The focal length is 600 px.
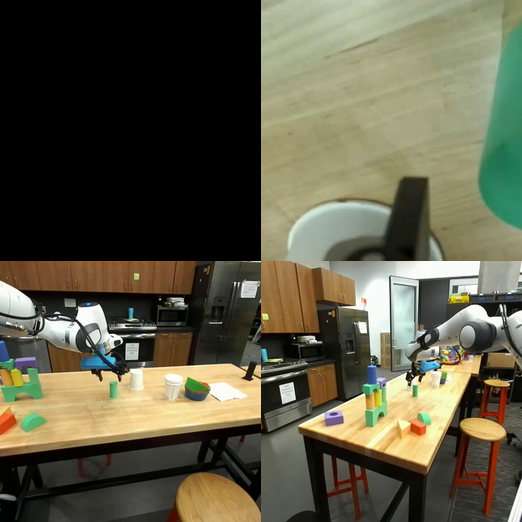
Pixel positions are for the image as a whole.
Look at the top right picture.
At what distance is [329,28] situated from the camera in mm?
248

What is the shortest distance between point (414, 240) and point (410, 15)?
5.16 inches

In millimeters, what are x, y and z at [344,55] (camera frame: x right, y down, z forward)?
(-19, -31, 254)

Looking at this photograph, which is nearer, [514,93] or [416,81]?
[514,93]

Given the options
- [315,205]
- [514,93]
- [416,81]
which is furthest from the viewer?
[315,205]

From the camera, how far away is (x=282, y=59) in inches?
10.38

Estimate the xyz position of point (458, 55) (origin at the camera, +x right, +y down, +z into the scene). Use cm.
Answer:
(2.8, -3.1, 24.0)

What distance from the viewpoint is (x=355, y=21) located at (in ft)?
0.80

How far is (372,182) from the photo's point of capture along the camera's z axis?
0.959 ft

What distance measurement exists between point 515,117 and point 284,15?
12.3 cm

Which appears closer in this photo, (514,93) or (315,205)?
(514,93)

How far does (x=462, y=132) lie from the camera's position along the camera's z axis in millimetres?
262

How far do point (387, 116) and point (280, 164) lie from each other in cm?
6.5

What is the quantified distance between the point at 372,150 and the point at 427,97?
0.137 ft

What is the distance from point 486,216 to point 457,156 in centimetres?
3.7

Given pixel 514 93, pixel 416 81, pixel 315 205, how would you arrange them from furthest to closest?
pixel 315 205
pixel 416 81
pixel 514 93

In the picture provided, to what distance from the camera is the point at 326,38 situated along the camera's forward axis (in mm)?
251

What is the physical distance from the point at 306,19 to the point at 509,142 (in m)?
0.12

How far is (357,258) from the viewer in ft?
0.38

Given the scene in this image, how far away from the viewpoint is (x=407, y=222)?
13.0cm

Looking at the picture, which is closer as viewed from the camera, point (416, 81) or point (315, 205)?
point (416, 81)

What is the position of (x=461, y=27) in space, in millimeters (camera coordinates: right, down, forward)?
(28, -41, 233)

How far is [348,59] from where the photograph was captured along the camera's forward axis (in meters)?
0.26
